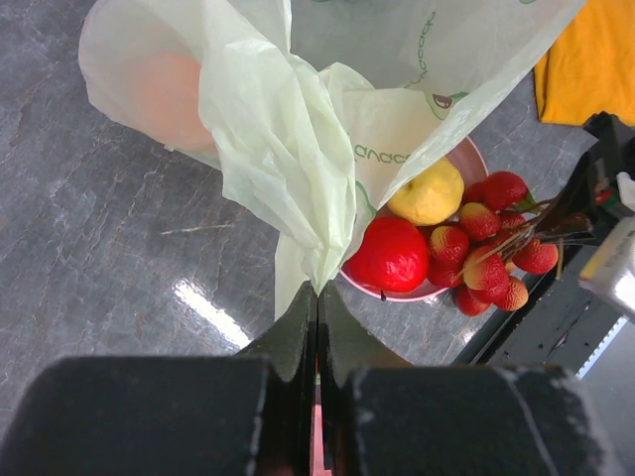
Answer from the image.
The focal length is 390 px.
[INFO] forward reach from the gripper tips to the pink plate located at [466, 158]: 26 centimeters
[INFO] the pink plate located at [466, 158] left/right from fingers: right: 16 centimeters
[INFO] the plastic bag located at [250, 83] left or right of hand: left
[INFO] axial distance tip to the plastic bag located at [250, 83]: 5 centimeters
